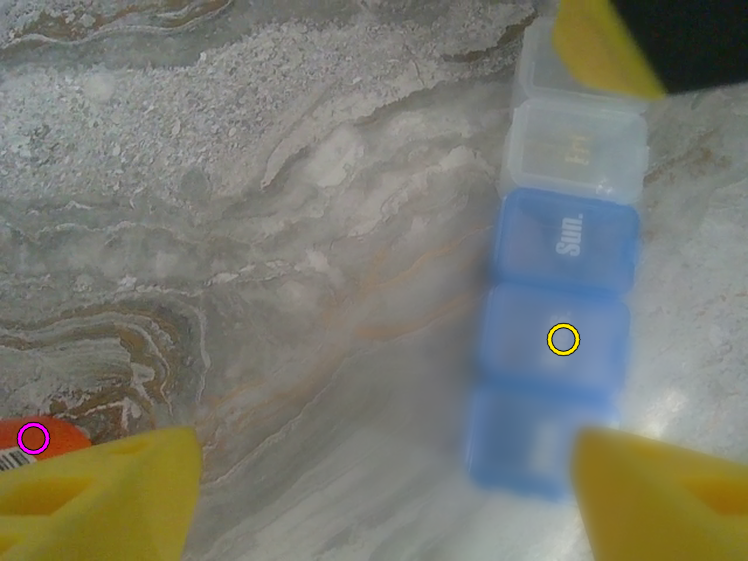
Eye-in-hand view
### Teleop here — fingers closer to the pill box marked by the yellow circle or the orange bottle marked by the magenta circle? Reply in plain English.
Between the pill box marked by the yellow circle and the orange bottle marked by the magenta circle, the end effector is closest to the pill box.

